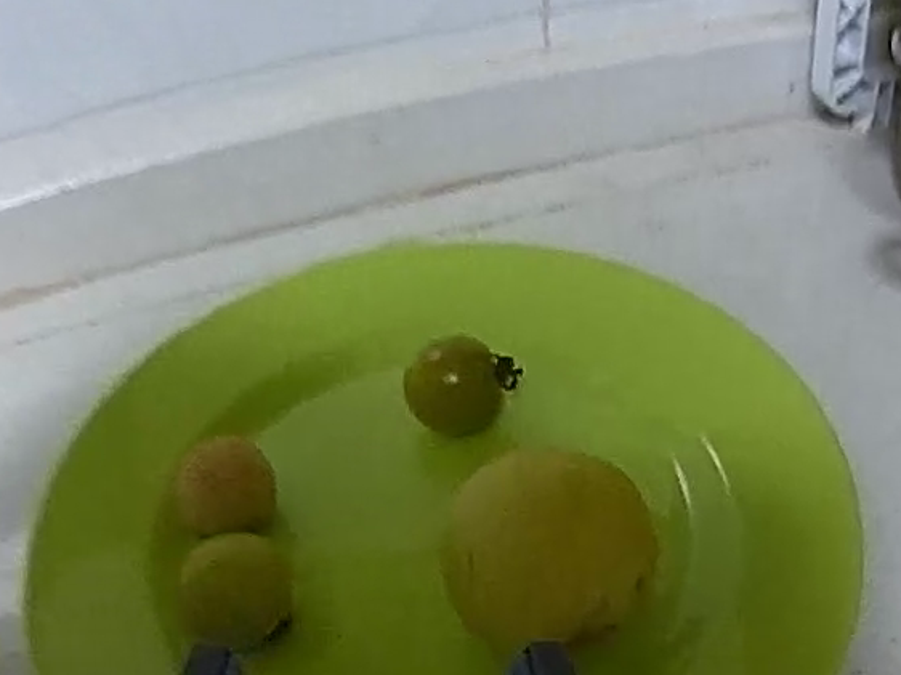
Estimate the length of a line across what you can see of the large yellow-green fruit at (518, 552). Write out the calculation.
Physical size ≈ 4.8 cm
Endpoints: (443, 566), (654, 528)
Size in the image = √((654 - 443)² + (566 - 528)²) = 214 px
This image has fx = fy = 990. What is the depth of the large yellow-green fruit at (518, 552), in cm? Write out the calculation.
Distance from the camera = focal length × physical size / size in the image = 990 × 4.8 / 214 = 22.2 cm
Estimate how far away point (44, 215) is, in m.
0.364
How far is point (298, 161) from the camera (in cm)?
37.6
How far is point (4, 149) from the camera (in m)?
0.357
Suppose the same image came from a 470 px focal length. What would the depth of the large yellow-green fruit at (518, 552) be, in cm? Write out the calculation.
Distance from the camera = focal length × physical size / size in the image = 470 × 4.8 / 214 = 10.5 cm
